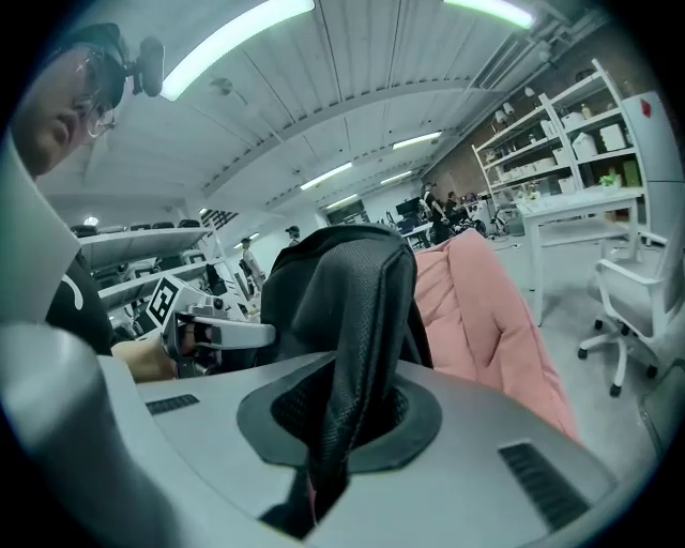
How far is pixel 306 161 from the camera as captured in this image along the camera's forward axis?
2.955 metres

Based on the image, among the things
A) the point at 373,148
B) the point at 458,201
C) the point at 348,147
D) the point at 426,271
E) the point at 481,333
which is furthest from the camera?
the point at 458,201

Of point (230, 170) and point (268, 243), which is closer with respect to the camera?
point (230, 170)

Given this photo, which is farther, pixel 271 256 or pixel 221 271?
pixel 271 256

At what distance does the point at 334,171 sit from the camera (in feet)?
10.320

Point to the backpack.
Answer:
(320, 288)

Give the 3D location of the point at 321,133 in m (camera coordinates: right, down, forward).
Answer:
(-0.396, -2.408, 2.263)

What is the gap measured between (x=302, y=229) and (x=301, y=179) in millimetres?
1520

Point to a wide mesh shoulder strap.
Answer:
(359, 363)

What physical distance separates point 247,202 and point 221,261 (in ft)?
7.928

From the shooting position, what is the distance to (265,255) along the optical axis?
15.838ft

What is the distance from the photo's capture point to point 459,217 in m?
3.720

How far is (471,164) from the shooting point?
10.028ft

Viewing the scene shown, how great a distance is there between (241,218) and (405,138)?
497.1 cm

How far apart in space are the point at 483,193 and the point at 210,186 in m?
5.971

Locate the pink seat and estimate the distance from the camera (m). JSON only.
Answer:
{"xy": [488, 320], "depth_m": 0.331}

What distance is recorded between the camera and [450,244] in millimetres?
492

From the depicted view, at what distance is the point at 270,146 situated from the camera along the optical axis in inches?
76.73

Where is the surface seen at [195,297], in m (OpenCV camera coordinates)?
(-0.211, 0.035, 0.179)

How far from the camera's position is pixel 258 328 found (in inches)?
6.26
